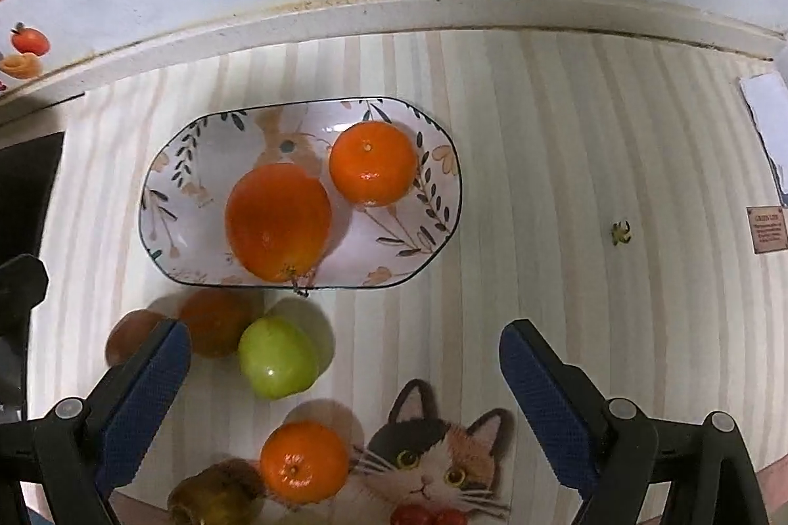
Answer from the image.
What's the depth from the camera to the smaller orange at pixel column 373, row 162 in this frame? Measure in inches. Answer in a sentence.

The smaller orange at pixel column 373, row 162 is at a depth of 11.1 in.

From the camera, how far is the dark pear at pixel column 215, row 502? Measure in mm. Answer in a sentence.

From the viewpoint of this photo, the dark pear at pixel column 215, row 502 is 230 mm away.

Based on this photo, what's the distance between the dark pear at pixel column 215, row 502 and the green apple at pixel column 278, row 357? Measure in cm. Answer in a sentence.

In the real scene, the dark pear at pixel column 215, row 502 and the green apple at pixel column 278, row 357 are separated by 12.8 cm, point to point.

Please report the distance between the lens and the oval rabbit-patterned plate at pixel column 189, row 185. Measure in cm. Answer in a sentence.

In camera coordinates, the oval rabbit-patterned plate at pixel column 189, row 185 has a depth of 36.1 cm.

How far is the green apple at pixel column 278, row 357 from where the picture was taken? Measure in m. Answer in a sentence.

The green apple at pixel column 278, row 357 appears at a camera distance of 0.256 m.

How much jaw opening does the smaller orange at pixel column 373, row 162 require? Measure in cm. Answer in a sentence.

The true width of the smaller orange at pixel column 373, row 162 is 6.6 cm.

